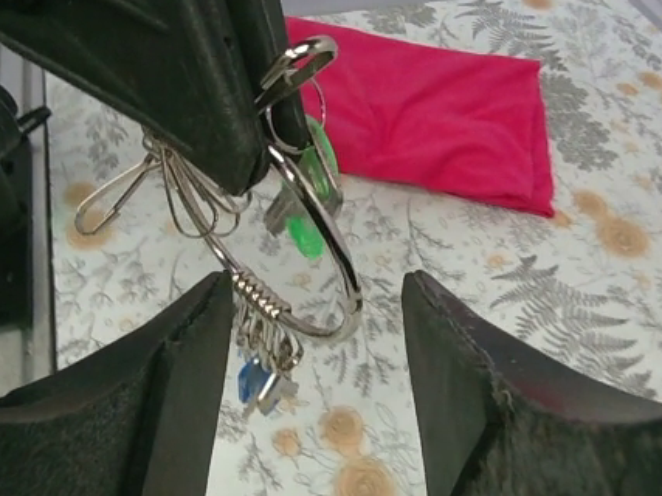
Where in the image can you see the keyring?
(340, 279)

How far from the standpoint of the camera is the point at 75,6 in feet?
0.451

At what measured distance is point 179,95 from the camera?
0.127m

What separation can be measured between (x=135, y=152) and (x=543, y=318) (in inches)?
14.76

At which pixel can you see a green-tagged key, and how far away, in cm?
(313,179), 13.6 cm

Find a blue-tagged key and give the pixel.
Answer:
(251, 383)

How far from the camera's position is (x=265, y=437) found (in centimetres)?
40.8

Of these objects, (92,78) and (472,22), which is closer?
(92,78)

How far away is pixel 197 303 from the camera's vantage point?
11.8 centimetres

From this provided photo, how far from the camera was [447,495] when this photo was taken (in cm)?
10.3

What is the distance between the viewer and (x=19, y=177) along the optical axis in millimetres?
502

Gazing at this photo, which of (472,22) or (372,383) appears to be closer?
(372,383)

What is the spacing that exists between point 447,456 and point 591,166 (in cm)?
53.9

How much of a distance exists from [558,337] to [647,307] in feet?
0.278

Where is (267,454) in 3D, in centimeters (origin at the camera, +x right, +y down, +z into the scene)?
(-4.1, 13.4, 40.2)

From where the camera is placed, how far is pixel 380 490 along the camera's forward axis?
0.395 m

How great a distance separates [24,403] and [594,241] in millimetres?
524

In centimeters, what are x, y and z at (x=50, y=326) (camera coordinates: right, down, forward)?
(-20.5, 5.7, 44.3)

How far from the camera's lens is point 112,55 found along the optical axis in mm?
135

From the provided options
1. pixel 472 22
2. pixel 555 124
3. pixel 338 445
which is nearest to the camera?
pixel 338 445
